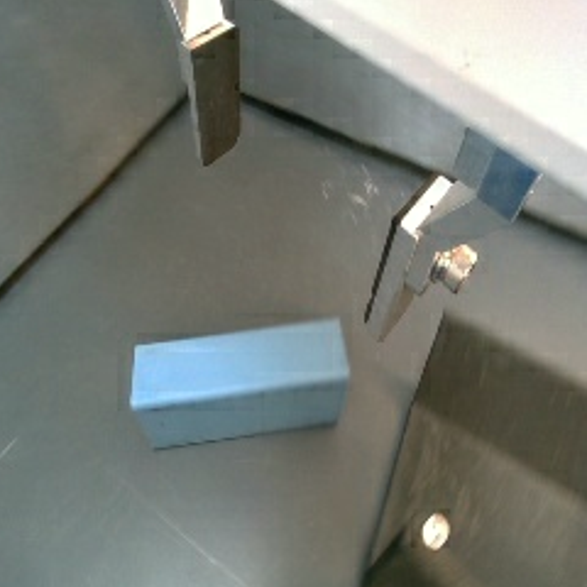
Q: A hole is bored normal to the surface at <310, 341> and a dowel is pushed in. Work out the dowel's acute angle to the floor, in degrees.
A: 89°
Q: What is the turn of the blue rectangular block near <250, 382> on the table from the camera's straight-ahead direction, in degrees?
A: 78°
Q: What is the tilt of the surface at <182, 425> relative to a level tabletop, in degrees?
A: 89°
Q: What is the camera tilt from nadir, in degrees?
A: 38°
